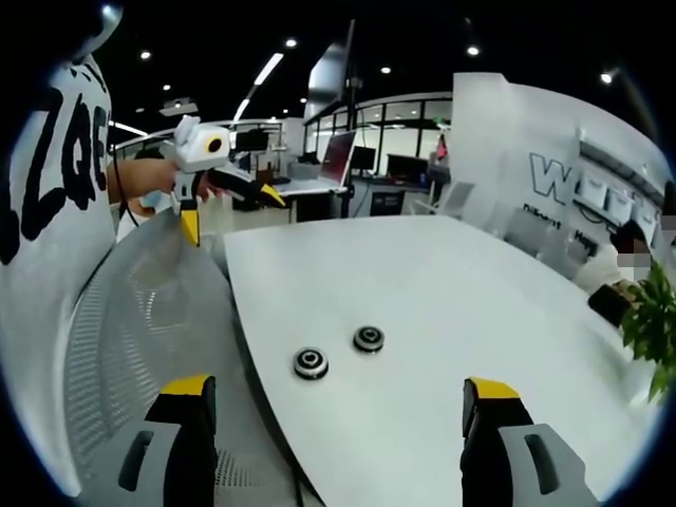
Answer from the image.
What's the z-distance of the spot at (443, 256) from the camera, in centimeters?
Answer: The camera is 63.3 centimeters from the spot at (443, 256).
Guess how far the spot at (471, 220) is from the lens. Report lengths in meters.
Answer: 2.210 meters or so.
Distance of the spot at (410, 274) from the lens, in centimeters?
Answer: It's roughly 50.7 centimeters from the lens.
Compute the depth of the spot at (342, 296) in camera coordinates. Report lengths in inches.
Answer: Maybe 16.0 inches.
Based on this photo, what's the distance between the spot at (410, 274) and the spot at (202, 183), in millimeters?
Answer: Somewhere around 466 millimeters.
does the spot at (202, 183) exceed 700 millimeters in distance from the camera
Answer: No
